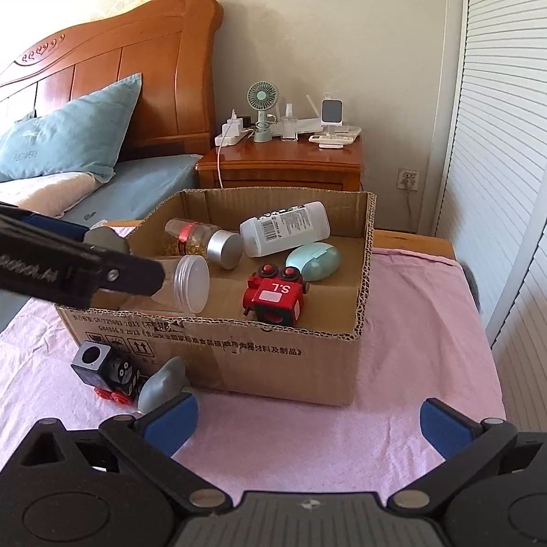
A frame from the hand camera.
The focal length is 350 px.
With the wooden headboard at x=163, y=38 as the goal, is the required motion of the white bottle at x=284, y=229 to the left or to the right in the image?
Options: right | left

left

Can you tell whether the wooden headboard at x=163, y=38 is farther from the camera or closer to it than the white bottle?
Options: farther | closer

farther

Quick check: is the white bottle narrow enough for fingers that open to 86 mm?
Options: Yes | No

Yes

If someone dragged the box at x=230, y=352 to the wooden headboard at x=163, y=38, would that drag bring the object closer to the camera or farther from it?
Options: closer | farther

farther

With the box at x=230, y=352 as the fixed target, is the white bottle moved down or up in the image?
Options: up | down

down

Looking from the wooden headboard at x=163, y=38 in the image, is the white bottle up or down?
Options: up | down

down

